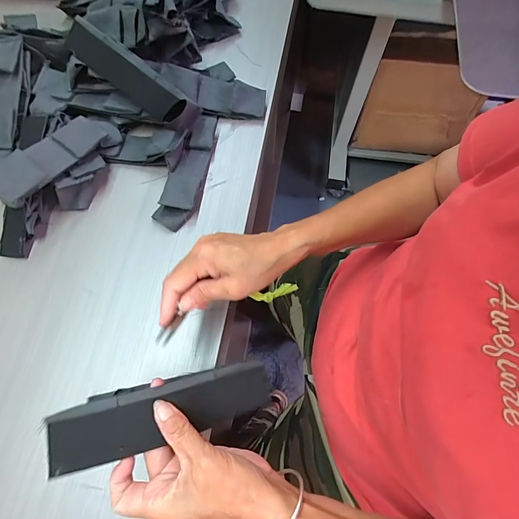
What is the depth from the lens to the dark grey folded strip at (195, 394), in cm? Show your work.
Edge pixels: (47, 446), (269, 386)
Real size across the line of sight ≈ 19.4 cm
Apparent size = sqrt((269 - 47)^2 + (446 - 386)^2) = 230 px
Focal length ≈ 320 px
Depth = focal length * real size / apparent size = 320 * 19.4 / 230 = 27.0 cm
